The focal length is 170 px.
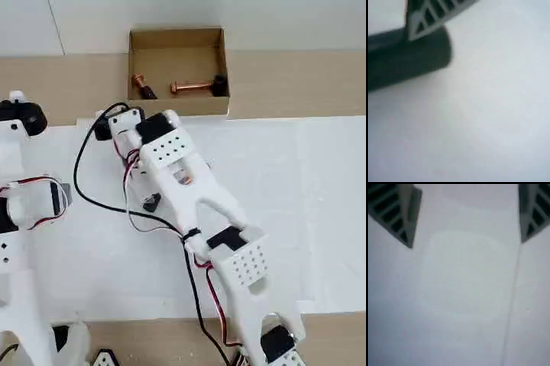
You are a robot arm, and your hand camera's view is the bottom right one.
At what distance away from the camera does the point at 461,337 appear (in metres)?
0.243

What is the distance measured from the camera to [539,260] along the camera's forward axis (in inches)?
9.09

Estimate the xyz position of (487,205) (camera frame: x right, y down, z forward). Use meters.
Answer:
(0.036, -0.090, 0.221)

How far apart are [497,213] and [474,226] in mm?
33

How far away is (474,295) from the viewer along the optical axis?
0.235 metres

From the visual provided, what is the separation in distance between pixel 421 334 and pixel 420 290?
0.205 ft

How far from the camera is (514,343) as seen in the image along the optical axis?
0.803 feet

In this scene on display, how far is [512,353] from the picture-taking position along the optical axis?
246mm

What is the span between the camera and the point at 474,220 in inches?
8.79

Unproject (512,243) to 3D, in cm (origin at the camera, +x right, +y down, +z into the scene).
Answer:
(7.0, -4.1, 22.8)

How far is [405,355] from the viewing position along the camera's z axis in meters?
0.243

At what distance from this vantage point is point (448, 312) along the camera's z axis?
9.36 inches

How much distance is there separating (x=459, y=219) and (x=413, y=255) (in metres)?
0.077

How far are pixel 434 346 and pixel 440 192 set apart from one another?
206 mm

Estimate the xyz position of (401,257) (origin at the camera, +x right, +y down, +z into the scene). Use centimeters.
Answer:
(-7.6, -2.3, 22.6)

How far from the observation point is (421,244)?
0.225m

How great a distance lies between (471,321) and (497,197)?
16.6cm

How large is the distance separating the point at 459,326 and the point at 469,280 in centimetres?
6.6
